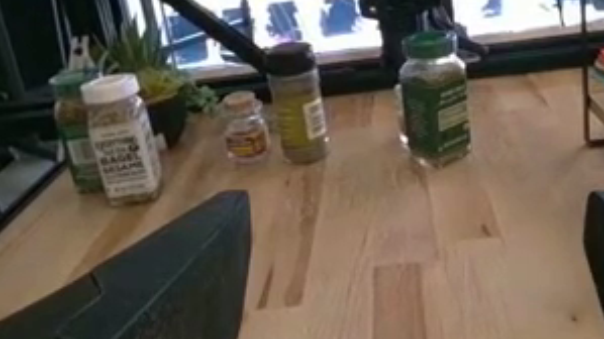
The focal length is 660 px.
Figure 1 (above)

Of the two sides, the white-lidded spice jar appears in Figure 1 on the left.
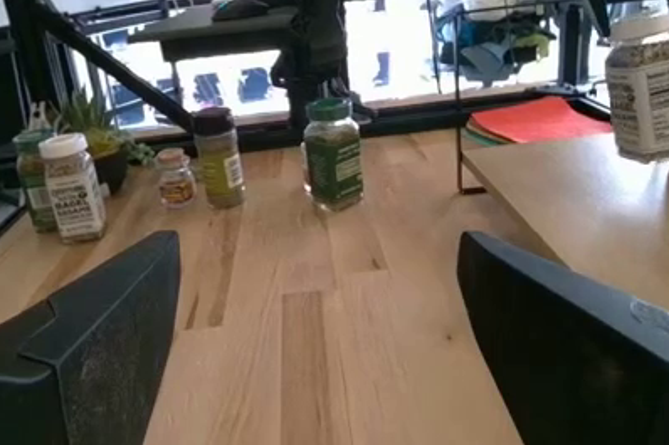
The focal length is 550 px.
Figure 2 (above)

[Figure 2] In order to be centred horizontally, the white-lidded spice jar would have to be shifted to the right.
